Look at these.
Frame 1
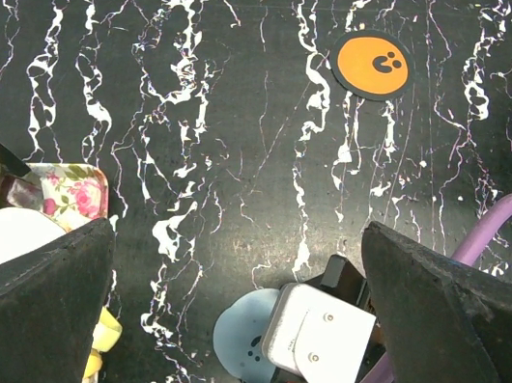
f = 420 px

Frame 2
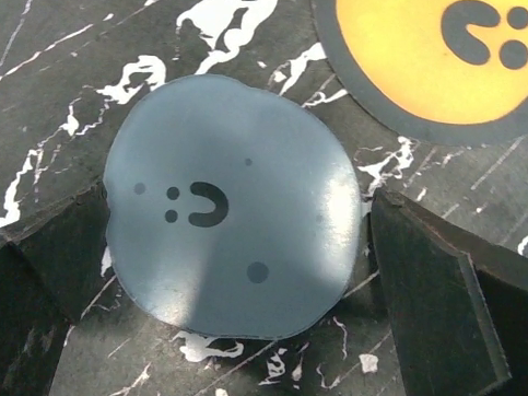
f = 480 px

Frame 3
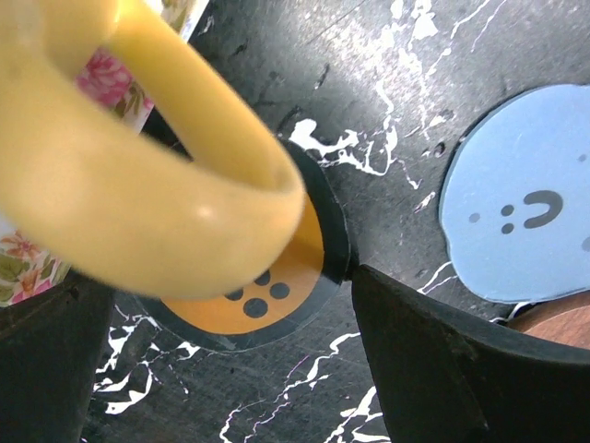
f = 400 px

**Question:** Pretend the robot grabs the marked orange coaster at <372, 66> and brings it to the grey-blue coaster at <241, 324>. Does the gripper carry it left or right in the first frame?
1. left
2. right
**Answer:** 1

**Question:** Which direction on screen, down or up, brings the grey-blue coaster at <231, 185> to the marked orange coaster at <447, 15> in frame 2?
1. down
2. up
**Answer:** 2

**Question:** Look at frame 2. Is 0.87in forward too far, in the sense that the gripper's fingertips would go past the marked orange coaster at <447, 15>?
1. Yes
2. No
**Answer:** 2

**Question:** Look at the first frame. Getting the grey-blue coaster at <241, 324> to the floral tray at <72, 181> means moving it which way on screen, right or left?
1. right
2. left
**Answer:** 2

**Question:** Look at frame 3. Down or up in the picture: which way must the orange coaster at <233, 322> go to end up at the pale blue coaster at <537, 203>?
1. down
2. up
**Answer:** 2

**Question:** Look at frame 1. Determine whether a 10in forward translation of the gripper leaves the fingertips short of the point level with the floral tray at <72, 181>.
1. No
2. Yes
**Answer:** 1

